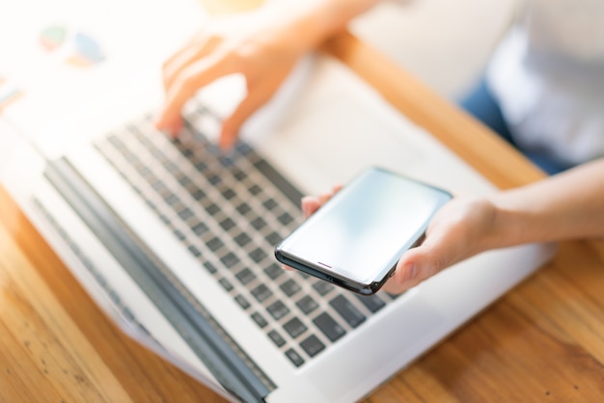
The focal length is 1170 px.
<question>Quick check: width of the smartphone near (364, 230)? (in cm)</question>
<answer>Around 7.7 centimetres across.</answer>
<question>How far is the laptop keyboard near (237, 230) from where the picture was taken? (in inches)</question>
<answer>That's 38.8 inches.</answer>
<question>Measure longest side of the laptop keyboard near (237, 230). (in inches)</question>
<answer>I'd say 10.0 inches.</answer>
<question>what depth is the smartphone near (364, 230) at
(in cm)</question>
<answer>Maybe 91.2 centimetres.</answer>
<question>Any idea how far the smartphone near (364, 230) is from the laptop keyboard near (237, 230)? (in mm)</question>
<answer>I'd say 126 millimetres.</answer>
